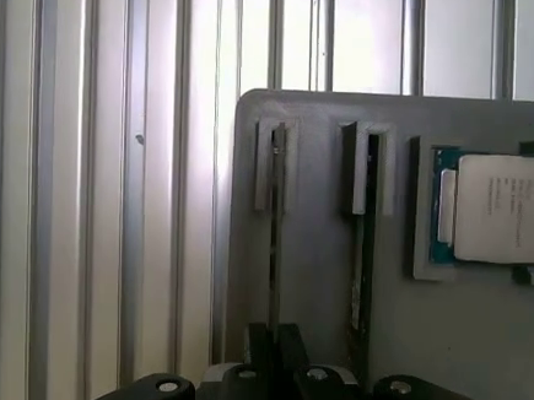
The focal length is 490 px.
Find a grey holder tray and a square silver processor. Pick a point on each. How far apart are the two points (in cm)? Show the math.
Grey holder tray: at (527, 347), depth ≈ 20.0 cm
Square silver processor: at (506, 204), depth ≈ 18.7 cm
Difference in the image plane ≈ 6.3 cm
Depth difference = 20.0 − 18.7 = 1.3 cm
Straight-line distance = √(difference in the image plane² + depth difference²) = √(6.3² + 1.3²) = 6.4 cm
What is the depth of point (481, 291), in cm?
20.0
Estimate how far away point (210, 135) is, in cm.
21.1
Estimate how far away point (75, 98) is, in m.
0.211
